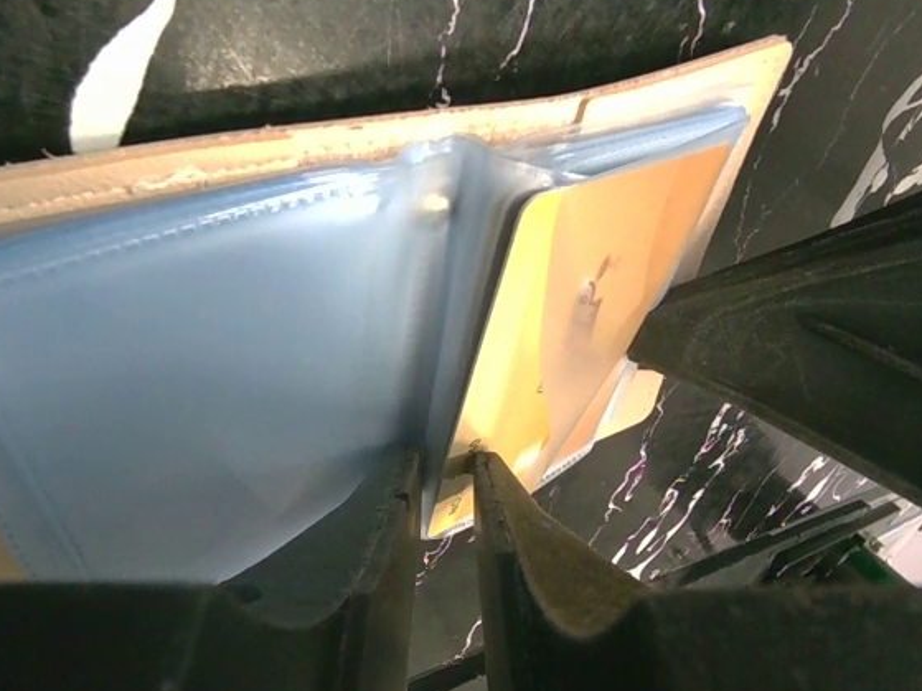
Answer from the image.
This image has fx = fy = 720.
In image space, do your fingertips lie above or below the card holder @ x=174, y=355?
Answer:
below
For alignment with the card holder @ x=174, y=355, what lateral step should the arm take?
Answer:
left by 3.8 cm
